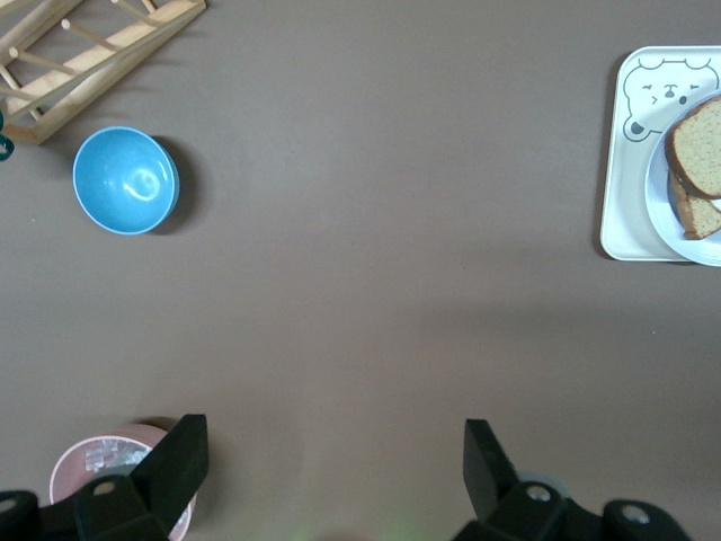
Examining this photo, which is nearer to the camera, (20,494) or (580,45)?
(20,494)

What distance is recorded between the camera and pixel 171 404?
66.4cm

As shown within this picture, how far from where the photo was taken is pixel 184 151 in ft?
1.96

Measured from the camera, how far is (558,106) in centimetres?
56.4

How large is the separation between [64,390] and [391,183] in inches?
23.23

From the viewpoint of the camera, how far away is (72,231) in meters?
0.62

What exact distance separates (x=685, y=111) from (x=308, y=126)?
0.47 metres

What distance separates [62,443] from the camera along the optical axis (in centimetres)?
68.6

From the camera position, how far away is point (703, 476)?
0.64 m

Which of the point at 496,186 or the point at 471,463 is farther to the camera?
the point at 496,186

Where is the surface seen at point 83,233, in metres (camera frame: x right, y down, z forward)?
(-0.405, -0.060, 0.625)

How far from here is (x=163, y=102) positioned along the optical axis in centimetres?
58.7

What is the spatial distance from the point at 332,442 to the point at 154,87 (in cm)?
56.4

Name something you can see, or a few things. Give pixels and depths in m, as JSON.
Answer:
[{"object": "pale round plate", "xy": [659, 214], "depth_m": 0.560}]

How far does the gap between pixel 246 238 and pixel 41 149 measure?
313mm

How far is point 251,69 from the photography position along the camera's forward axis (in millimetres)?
574

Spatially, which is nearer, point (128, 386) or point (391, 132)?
point (391, 132)

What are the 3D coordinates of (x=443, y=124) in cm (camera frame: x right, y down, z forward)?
(10.4, -19.9, 57.5)
